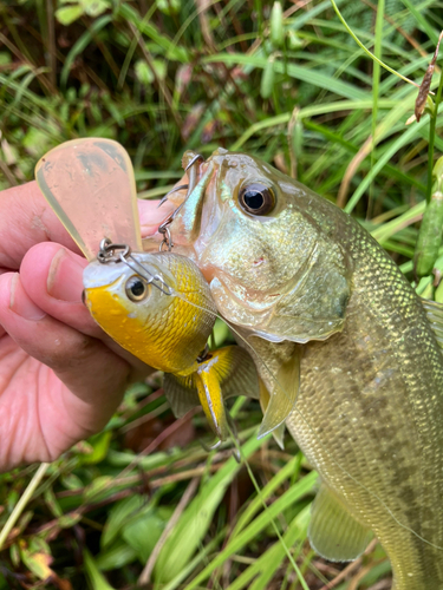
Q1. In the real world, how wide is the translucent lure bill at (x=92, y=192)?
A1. 2 cm.

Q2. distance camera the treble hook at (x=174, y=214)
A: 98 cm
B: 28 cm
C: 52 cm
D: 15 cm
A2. D

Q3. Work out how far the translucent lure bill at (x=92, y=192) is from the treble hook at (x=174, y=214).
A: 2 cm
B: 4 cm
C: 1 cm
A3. A

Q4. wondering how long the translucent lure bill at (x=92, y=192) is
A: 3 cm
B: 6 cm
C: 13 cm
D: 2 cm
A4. A

